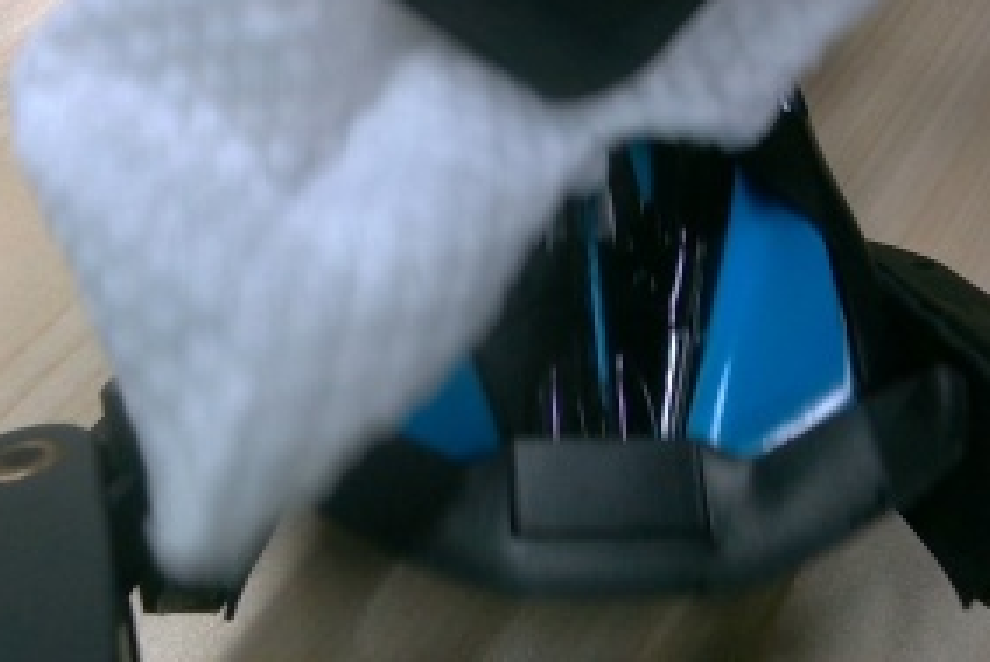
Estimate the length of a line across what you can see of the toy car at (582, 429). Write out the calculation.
True size ≈ 5.3 cm
Edges: (383, 541), (868, 269)
Size in the image = √((868 - 383)² + (541 - 269)²) = 556 px
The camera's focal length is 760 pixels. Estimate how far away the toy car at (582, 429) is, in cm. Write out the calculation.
Depth = focal length · true size / size in the image = 760 · 5.3 / 556 = 7.2 cm
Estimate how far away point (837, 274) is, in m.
0.075
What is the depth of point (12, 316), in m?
0.110
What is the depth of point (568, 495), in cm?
6.6
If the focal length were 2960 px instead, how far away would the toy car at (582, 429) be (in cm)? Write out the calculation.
Depth = focal length · true size / size in the image = 2960 · 5.3 / 556 = 28.2 cm
